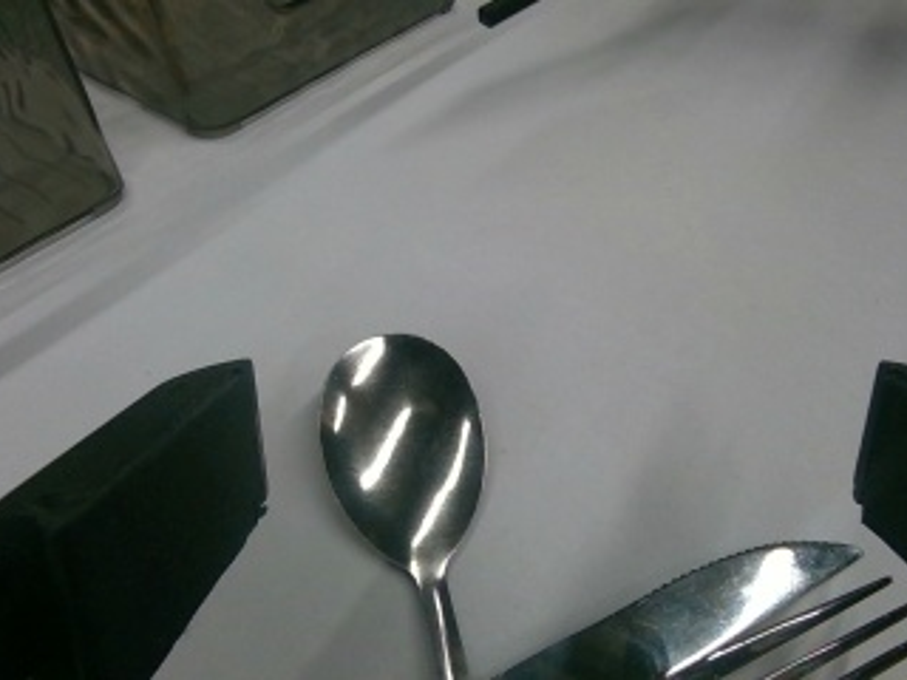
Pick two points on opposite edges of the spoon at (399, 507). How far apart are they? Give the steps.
Physical size ≈ 2.7 cm
Endpoints: (344, 507), (474, 507)
Size in pixels = 474 − 344 = 130 px
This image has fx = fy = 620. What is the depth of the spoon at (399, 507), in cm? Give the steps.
Distance from the camera = focal length × physical size / size in pixels = 620 × 2.7 / 130 = 12.9 cm
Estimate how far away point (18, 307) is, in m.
0.155
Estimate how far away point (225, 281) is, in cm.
16.8
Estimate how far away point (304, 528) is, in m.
0.128
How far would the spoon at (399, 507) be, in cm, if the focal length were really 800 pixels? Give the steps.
Distance from the camera = focal length × physical size / size in pixels = 800 × 2.7 / 130 = 16.6 cm
